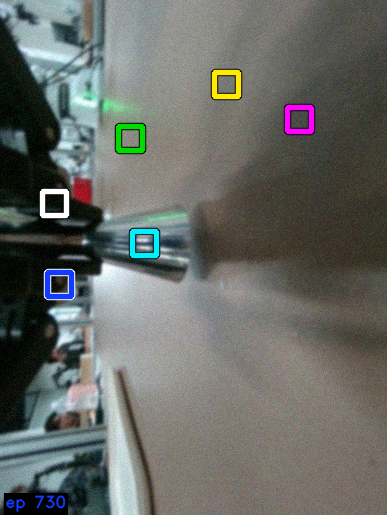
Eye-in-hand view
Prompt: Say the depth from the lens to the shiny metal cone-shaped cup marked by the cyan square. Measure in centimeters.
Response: 14.1

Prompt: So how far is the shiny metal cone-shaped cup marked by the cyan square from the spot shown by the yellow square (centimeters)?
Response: 7.6

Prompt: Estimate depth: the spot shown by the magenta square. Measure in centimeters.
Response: 8.6

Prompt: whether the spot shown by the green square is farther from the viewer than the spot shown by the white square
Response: Yep.

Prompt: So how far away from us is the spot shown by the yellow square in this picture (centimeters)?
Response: 12.9

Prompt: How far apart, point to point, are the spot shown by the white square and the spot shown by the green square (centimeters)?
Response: 32.5

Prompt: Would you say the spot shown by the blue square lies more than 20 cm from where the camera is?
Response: Nope.

